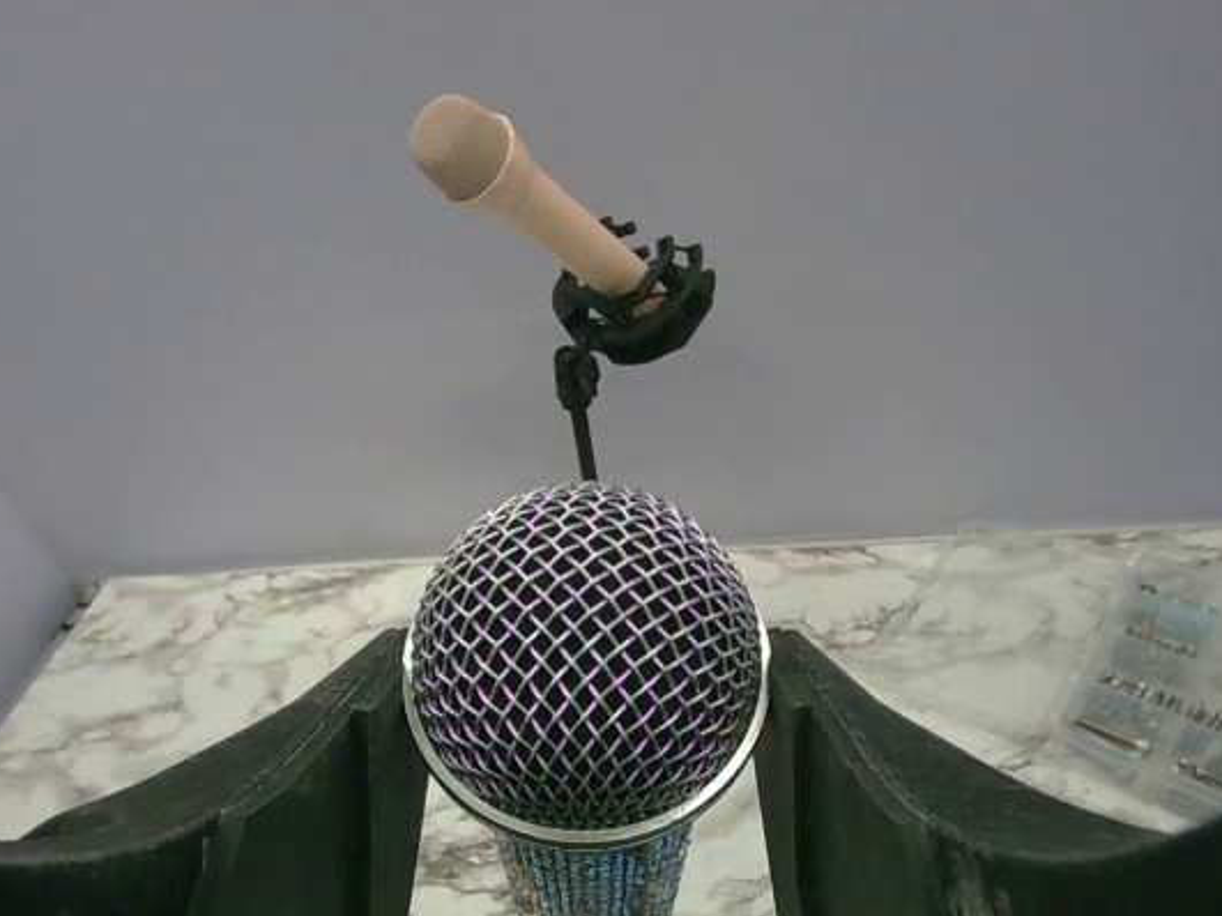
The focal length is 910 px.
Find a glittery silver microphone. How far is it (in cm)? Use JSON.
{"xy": [587, 650], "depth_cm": 10.6}
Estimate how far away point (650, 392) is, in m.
0.742
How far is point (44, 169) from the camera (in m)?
0.650
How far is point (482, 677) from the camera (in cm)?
10.9
